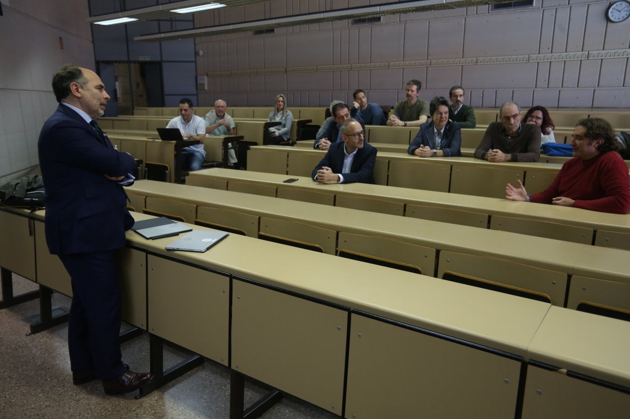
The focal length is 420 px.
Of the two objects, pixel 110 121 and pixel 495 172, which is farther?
pixel 110 121

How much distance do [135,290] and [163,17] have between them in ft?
22.9

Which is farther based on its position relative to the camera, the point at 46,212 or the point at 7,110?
the point at 7,110

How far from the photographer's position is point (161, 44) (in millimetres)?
11929

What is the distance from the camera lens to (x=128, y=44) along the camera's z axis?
1181cm

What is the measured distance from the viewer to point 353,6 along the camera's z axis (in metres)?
9.02

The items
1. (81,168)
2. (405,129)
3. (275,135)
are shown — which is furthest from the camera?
(275,135)

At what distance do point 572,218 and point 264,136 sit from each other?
493 centimetres

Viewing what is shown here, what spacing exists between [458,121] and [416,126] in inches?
20.7

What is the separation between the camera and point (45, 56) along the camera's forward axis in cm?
841

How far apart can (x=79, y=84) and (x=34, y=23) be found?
7.99 meters

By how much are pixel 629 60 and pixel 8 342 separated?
8.46 metres

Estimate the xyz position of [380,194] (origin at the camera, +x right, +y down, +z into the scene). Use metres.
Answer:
(0.45, -0.10, 2.90)

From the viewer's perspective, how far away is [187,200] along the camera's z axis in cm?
279

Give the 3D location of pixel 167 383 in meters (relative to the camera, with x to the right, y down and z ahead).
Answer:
(-0.74, 0.88, 2.14)

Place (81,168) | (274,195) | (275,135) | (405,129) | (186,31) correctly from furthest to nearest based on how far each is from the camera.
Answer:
1. (186,31)
2. (275,135)
3. (405,129)
4. (274,195)
5. (81,168)

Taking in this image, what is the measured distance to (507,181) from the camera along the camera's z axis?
3.32 m

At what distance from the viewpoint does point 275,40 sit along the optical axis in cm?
1045

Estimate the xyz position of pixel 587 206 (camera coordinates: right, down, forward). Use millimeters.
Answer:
(1628, -15, 2539)

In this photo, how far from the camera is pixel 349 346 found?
137 cm

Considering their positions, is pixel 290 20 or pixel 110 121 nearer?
pixel 290 20

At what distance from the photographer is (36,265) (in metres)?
2.56

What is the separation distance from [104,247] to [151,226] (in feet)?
1.13
